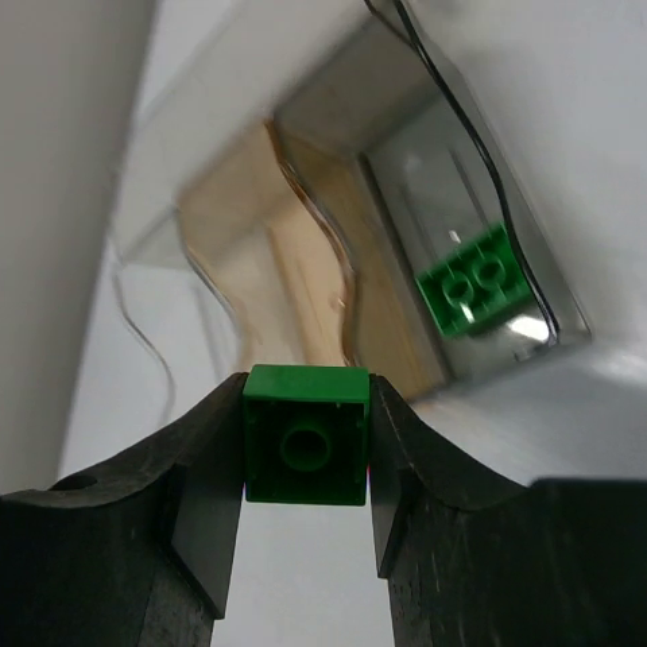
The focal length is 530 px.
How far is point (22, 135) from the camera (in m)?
0.458
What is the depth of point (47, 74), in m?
0.458
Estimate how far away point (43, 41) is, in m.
0.448
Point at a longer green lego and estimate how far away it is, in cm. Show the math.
Position in the image: (306, 411)
Endpoints: (303, 504), (306, 366)
Size in the image = sqrt((306 - 303)^2 + (504 - 366)^2) = 138 px
True size: about 3.4 cm
Depth = focal length * true size / size in the image = 530 * 3.4 / 138 = 13.1 cm
